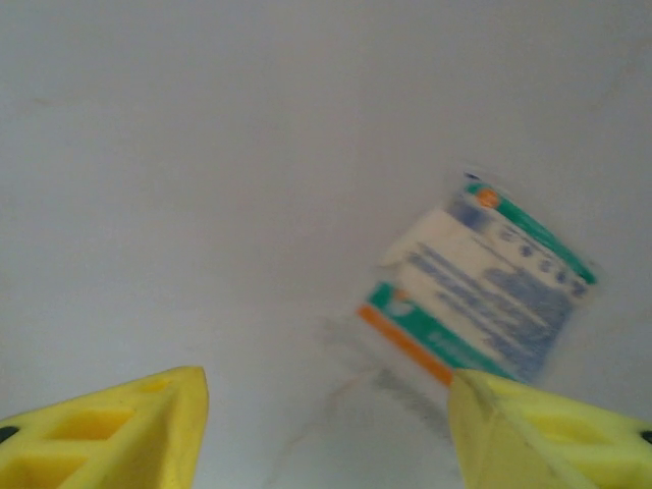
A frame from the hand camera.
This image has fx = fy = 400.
depth at the small striped card at column 484, row 295 (centimeters) = 19.2
sensor-to-point at column 462, row 277 distance (centimeters) = 19.6
distance from camera to the point at column 187, row 428 (centimeters) = 8.3
more remote of the point at column 396, row 29 and the point at column 240, row 327 = point at column 396, row 29
distant one of the point at column 585, row 444, the point at column 69, row 156 = point at column 69, row 156
the point at column 644, row 393 depth from viewpoint (centimeters) = 17.7
point-to-point distance the point at column 396, row 29–the small striped card at column 484, row 295 (centimeters) = 18.8
Euclidean distance the point at column 69, row 156 to the point at column 240, row 327 (centimeters) = 15.3
